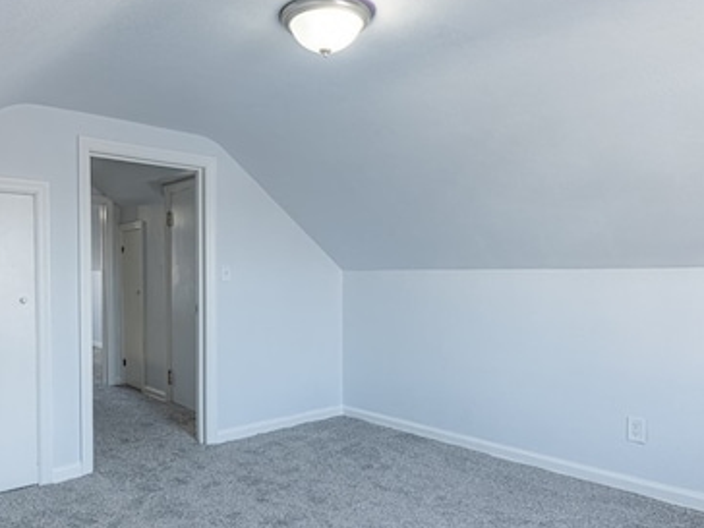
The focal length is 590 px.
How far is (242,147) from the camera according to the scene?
3.82 metres

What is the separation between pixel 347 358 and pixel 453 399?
1.01 metres

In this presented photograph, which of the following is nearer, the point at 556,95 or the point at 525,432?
the point at 556,95

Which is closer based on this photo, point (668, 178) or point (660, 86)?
point (660, 86)

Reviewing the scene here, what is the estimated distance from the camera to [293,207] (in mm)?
4274

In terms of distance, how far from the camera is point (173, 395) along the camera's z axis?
5.11 m

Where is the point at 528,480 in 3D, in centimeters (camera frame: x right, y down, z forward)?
(97, 122, 338)

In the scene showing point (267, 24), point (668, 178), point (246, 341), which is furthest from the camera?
point (246, 341)

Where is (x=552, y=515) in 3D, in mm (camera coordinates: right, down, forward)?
(945, 1210, 2898)

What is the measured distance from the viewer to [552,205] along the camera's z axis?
3.16 meters

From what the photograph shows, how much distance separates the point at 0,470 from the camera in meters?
2.95

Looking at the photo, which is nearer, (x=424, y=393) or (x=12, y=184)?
(x=12, y=184)

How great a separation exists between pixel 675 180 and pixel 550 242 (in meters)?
0.83

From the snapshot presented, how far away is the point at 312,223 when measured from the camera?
4339 mm

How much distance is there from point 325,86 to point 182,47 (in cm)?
69

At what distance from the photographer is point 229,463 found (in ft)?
11.6

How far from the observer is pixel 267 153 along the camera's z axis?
374cm

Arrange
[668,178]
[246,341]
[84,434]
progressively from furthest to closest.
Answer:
[246,341], [84,434], [668,178]

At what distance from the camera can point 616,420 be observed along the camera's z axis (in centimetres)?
336

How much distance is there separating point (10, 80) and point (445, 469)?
302 cm

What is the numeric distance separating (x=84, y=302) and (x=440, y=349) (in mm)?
2356

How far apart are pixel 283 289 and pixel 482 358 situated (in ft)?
4.90

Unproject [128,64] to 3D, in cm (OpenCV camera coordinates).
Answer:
(-99, -87, 254)
